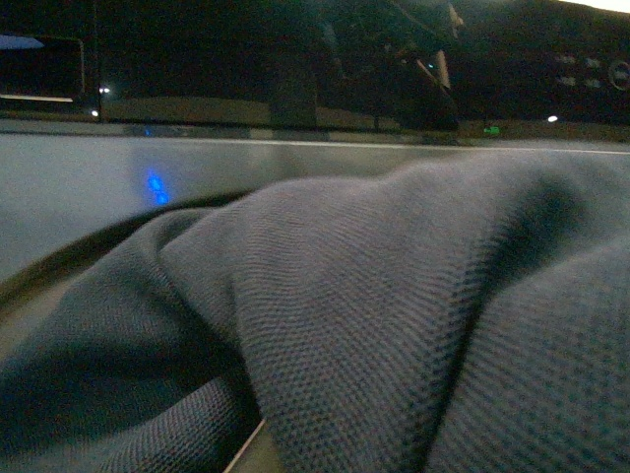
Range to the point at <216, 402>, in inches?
3.2 in
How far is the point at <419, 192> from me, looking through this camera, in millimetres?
68 mm
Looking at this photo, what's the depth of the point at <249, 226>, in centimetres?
7.6 cm
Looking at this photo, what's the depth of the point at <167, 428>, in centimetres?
7.8 cm
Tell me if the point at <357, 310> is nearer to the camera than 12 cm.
Yes
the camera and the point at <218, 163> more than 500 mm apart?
No
